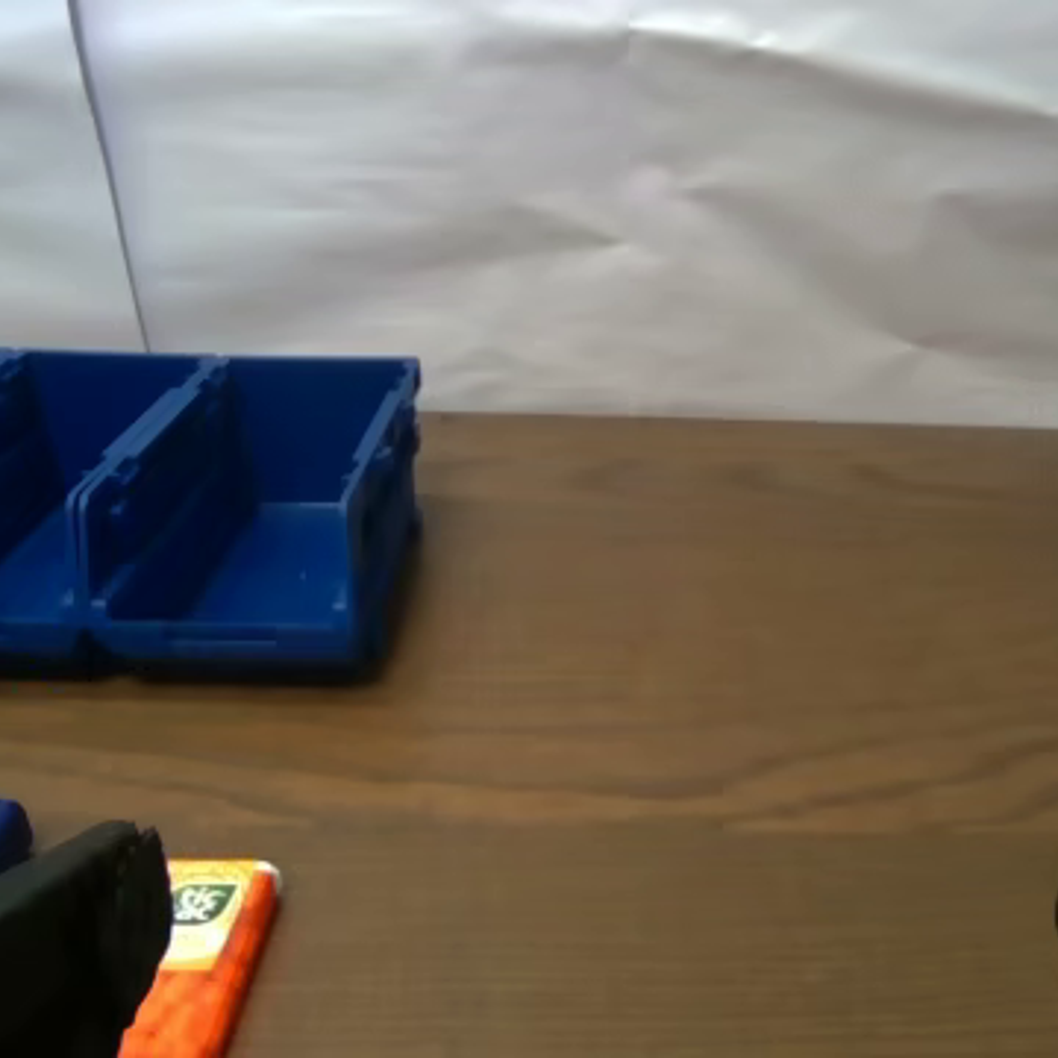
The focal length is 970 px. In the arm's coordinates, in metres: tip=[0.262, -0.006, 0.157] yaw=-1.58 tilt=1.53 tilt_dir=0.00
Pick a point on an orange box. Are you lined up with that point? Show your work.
Orange box: at (216, 927)
Where the gripper would land, going straight down: below the image
Offset right in the image ≈ -0.110 m
Offset up in the image ≈ 0.099 m
Image right, in the arm's axes = (cos(yaw), sin(yaw)) = (cos(-1.58), sin(-1.58)) = (-0.009, -1.000)
Image up, in the arm's axes = (-sin(yaw), cos(yaw)) = (1.000, -0.009)
Move = offset right * image right + offset up * image up = -0.110 * (-0.009, -1.000) + 0.099 * (1.000, -0.009) = (0.100, 0.109) m
New position = tip + move = (0.262, -0.006) + (0.100, 0.109) = (0.362, 0.103) m
Distance to move = sqrt(0.100^2 + 0.109^2) = 0.148 m
Lined up (within 0.02 m)? 0.148 >= 0.02, so no
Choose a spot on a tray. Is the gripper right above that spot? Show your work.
Tray: at (74, 545)
Where the gripper would land, going straight down: below the image
Offset right in the image ≈ -0.199 m
Offset up in the image ≈ 0.219 m
Image right, in the arm's axes = (cos(yaw), sin(yaw)) = (cos(-1.58), sin(-1.58)) = (-0.009, -1.000)
Image up, in the arm's axes = (-sin(yaw), cos(yaw)) = (1.000, -0.009)
Move = offset right * image right + offset up * image up = -0.199 * (-0.009, -1.000) + 0.219 * (1.000, -0.009) = (0.221, 0.197) m
New position = tip + move = (0.262, -0.006) + (0.221, 0.197) = (0.483, 0.191) m
Distance to move = sqrt(0.221^2 + 0.197^2) = 0.296 m
Lined up (within 0.02 m)? 0.296 >= 0.02, so no
